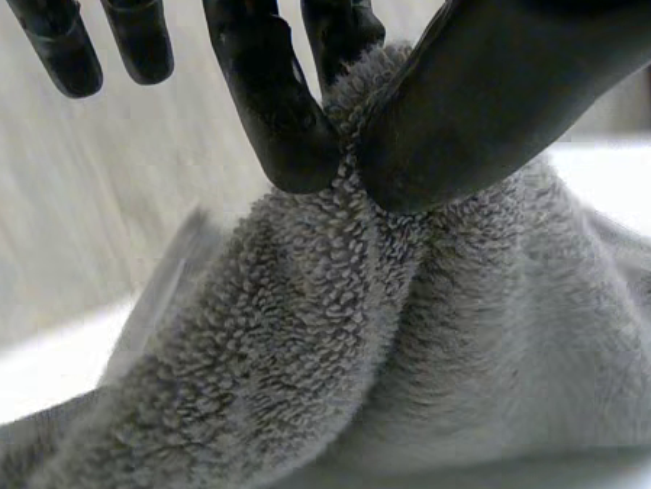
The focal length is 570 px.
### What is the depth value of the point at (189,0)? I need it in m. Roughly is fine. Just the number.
0.70

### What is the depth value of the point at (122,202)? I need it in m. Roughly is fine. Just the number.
0.67

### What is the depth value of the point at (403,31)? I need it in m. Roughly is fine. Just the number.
0.88

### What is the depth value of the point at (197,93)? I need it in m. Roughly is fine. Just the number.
0.71

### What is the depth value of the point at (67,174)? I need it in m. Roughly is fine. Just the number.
0.63

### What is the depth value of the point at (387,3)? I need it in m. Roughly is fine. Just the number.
0.86

